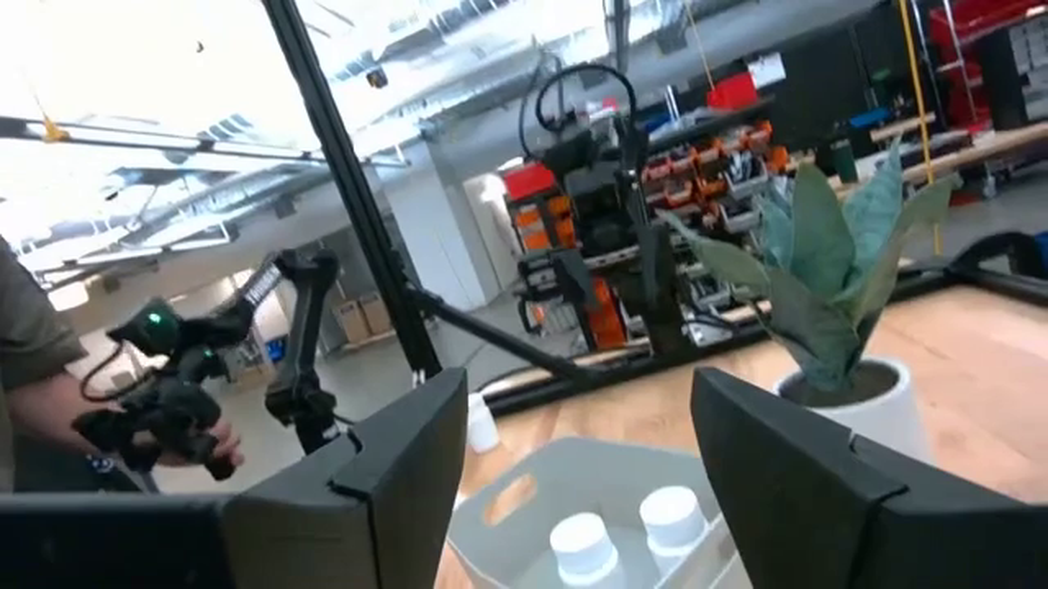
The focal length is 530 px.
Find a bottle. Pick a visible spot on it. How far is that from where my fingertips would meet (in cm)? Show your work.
Where the fingertips would meet: at (577, 386), depth ≈ 10.9 cm
Bottle: at (672, 512), depth ≈ 31.8 cm
Forward = object depth - fingertip depth = 31.8 - 10.9 = 20.9 cm
Right of the fingertips ≈ 7.8 cm
Down from the fingertips ≈ 11.3 cm
Total distance = sqrt(forward^2 + right^2 + down^2) = sqrt(20.9^2 + 7.8^2 + 11.3^2) = 25.0 cm
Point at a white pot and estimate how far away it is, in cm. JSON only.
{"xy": [881, 418], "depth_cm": 35.5}
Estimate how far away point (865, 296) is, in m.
0.357
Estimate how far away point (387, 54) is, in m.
4.136
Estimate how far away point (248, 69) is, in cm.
383.4
